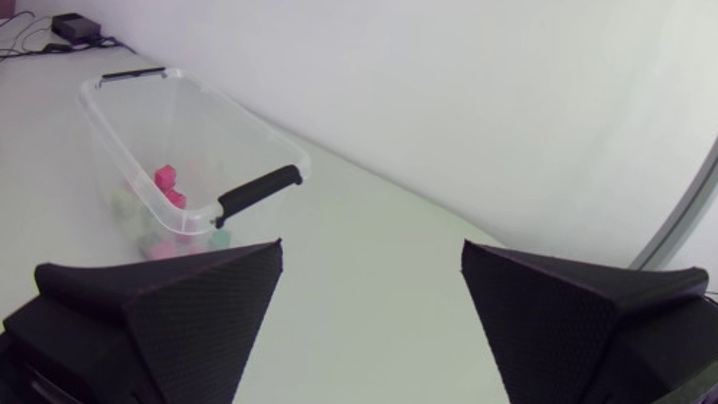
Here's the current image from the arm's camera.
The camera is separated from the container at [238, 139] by 40.3 centimetres.
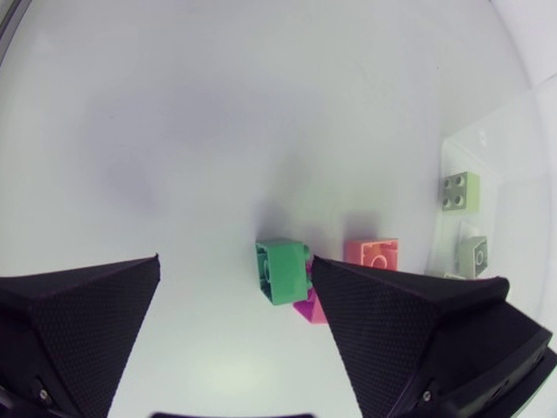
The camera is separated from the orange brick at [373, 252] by 16.3 centimetres.
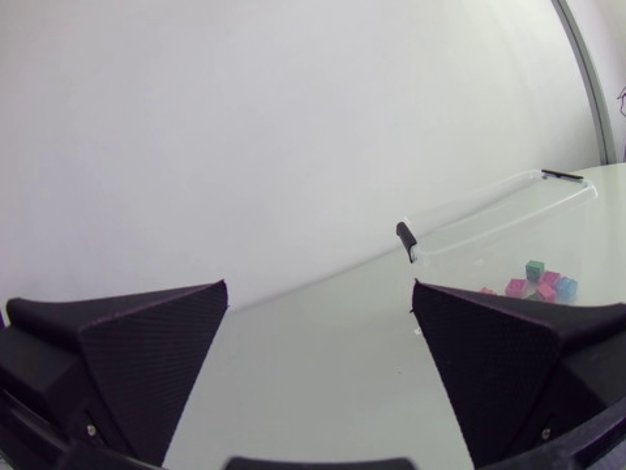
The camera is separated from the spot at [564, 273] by 30.2 centimetres.
